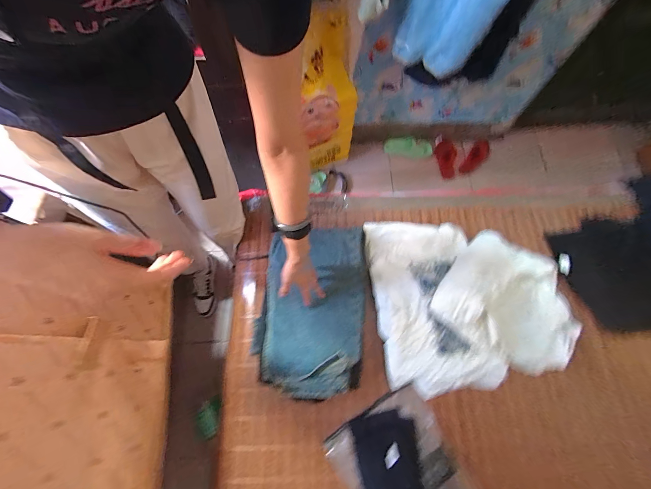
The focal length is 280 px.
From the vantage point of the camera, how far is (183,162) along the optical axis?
0.524 m

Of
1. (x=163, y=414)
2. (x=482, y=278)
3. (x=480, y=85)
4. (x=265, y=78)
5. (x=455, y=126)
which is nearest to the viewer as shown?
(x=265, y=78)

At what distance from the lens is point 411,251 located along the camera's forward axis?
778 mm

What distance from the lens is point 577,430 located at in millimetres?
660

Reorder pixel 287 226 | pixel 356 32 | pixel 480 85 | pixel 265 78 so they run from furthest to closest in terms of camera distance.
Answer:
pixel 480 85, pixel 356 32, pixel 287 226, pixel 265 78

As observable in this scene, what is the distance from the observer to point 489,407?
0.690 m

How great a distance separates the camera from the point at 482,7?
2.416 ft

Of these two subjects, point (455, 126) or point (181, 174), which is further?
point (455, 126)

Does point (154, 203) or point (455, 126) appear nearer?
point (154, 203)

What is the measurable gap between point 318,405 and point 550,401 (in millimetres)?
579

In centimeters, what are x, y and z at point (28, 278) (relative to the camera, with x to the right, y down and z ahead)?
(-26.2, 3.0, 24.4)

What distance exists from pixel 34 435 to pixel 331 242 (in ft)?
2.105

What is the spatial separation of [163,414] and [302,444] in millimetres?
318

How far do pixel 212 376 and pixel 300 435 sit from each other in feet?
1.653

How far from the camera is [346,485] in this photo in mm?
629

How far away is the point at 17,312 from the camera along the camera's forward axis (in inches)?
15.65

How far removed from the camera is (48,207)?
0.602m

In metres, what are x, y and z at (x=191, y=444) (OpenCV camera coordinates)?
(-0.429, 0.641, 0.884)

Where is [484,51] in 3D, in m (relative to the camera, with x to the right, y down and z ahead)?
(0.568, -0.687, 0.982)

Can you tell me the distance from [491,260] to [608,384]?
414 millimetres

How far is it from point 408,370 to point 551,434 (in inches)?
14.21

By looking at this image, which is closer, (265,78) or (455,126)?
(265,78)

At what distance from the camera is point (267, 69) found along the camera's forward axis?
11.62 inches
